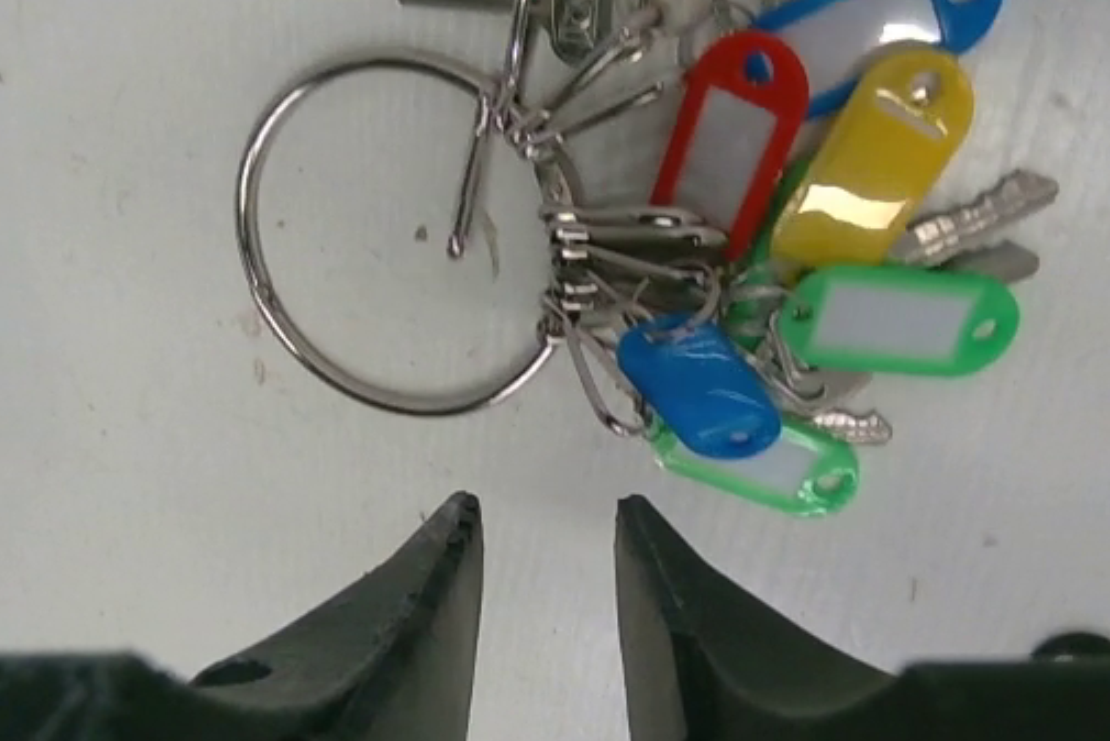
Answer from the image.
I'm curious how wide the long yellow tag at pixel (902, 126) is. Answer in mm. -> Somewhere near 21 millimetres.
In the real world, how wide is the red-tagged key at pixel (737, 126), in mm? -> Somewhere near 22 millimetres.
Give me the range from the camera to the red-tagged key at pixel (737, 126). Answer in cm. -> It's roughly 16.1 centimetres from the lens.
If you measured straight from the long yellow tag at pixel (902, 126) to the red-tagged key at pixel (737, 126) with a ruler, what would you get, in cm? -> About 3.0 centimetres apart.
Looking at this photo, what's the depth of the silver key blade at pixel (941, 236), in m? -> Close to 0.168 metres.
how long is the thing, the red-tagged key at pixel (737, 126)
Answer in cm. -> It's about 3.7 centimetres long.
